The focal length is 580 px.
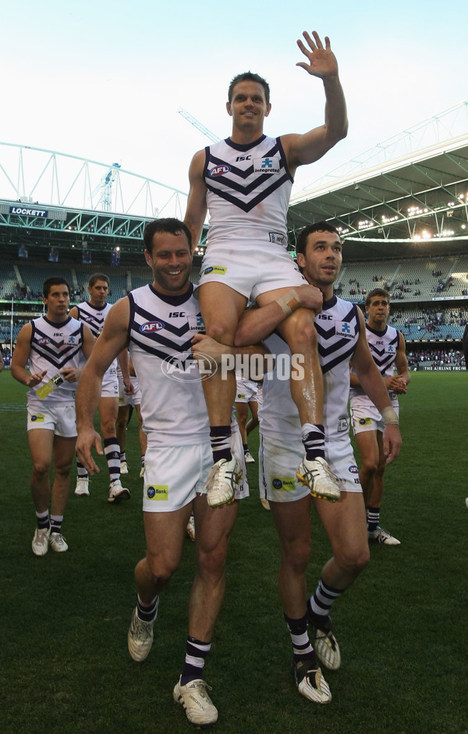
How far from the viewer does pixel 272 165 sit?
375cm

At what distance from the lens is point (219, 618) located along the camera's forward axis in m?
4.20

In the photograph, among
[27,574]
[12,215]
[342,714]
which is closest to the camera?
[342,714]

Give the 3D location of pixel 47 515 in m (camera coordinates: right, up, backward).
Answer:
(-1.83, -1.46, -5.70)

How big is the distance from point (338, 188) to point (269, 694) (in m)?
45.8

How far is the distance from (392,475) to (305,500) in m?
5.92

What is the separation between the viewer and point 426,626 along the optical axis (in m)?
4.02

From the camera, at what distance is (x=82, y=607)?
4.33 metres

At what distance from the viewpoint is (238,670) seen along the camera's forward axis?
11.4ft

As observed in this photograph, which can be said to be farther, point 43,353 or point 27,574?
point 43,353

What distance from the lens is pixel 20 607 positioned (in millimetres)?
4285

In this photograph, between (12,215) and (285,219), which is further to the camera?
(12,215)

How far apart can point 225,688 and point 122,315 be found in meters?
2.25

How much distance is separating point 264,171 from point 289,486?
2.00 meters

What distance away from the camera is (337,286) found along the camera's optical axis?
64.5 metres

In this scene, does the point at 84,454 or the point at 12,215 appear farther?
the point at 12,215

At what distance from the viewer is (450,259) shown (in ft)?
194

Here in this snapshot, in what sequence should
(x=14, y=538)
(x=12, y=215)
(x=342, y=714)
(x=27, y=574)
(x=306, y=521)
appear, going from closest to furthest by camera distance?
(x=342, y=714) → (x=306, y=521) → (x=27, y=574) → (x=14, y=538) → (x=12, y=215)

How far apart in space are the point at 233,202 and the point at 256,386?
639 centimetres

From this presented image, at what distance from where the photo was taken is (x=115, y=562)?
5250 mm

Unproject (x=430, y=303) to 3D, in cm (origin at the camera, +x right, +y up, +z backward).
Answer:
(2047, 663, -6066)

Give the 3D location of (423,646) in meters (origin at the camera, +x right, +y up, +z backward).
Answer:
(1.21, -1.80, -3.73)

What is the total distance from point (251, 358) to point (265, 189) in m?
1.12
